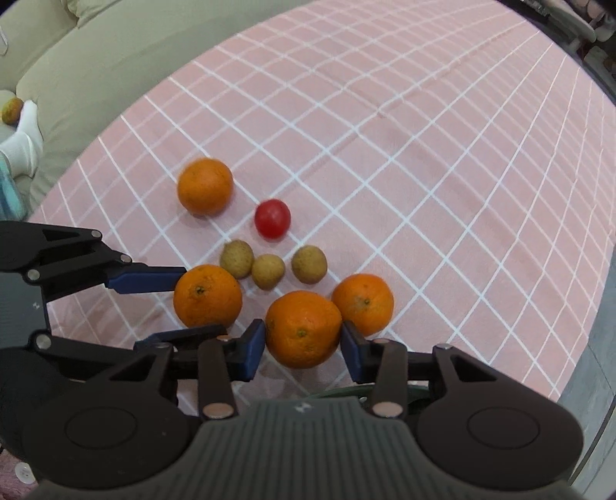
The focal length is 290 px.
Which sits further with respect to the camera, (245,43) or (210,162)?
(245,43)

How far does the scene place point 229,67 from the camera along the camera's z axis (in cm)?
27.1

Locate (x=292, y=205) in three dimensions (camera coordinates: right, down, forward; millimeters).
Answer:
(-11, -40, 221)

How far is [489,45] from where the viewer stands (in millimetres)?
292

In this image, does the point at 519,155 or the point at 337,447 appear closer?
the point at 337,447

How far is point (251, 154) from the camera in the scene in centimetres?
23.5

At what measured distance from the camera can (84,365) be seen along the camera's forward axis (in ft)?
0.28

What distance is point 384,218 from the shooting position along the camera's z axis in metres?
0.22

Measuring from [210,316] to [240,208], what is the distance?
9.4 centimetres

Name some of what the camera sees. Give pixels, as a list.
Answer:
- white sock (25, 142)

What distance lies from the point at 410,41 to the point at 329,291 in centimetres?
34.2

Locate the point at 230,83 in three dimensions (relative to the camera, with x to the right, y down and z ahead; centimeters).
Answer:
(-8.1, -18.8, 26.2)

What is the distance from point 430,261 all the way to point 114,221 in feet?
0.91

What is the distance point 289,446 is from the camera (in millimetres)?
44

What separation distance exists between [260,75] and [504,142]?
0.27 metres

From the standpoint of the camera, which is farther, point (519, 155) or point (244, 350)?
point (519, 155)

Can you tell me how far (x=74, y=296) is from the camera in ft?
0.67

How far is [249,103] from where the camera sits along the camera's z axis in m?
0.25
